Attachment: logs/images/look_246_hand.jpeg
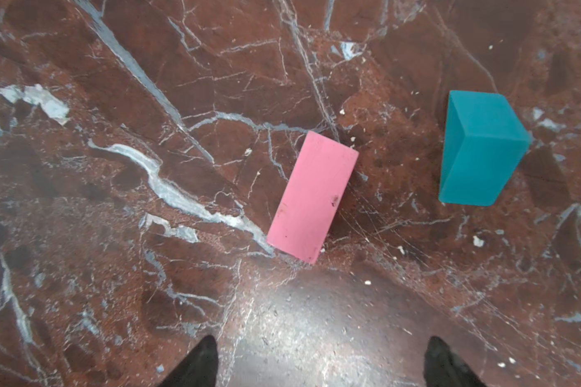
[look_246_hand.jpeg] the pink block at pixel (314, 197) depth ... 0.147 meters
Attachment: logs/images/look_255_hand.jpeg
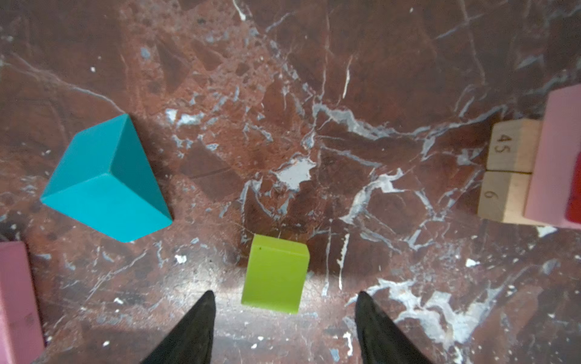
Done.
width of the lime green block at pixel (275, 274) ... 0.030 meters
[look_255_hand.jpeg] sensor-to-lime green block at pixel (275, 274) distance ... 0.102 meters
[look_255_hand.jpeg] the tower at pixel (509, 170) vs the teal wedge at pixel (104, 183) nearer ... The teal wedge
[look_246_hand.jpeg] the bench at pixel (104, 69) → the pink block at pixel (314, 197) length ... 0.147 meters
